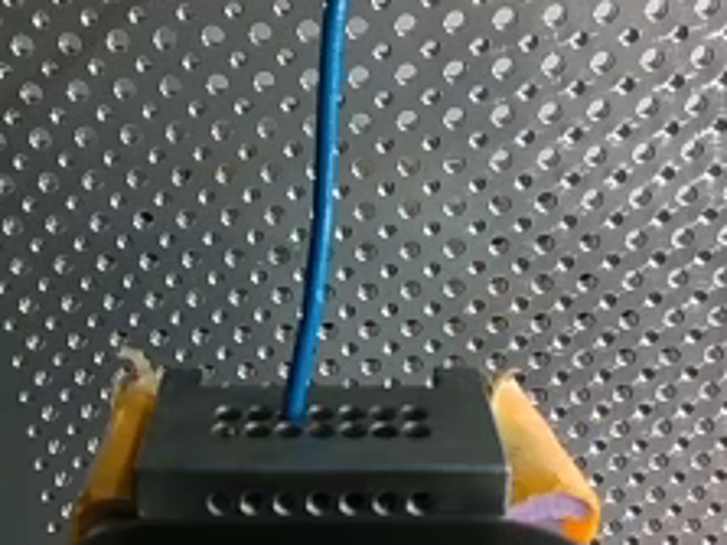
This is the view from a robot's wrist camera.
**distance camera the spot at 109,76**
41.1 centimetres.

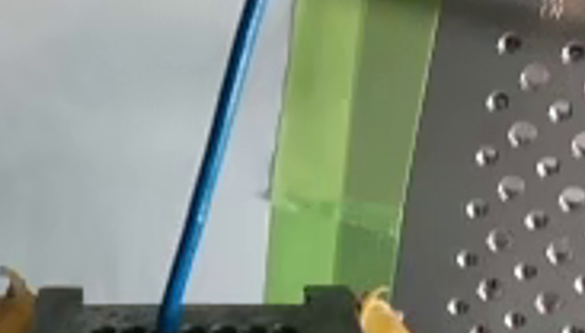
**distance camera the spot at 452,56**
33.8 centimetres.

